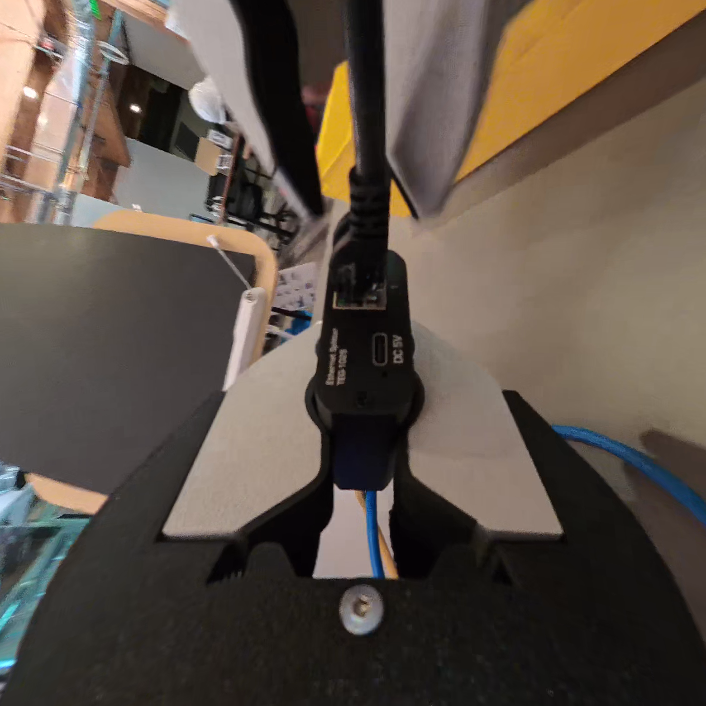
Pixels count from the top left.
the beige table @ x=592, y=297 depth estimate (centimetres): 18
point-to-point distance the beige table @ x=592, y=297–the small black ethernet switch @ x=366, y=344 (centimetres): 16
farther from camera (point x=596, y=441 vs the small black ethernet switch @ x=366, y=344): point x=596, y=441
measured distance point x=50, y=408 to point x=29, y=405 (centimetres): 3
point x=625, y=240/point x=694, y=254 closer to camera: point x=694, y=254
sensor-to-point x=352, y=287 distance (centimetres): 9
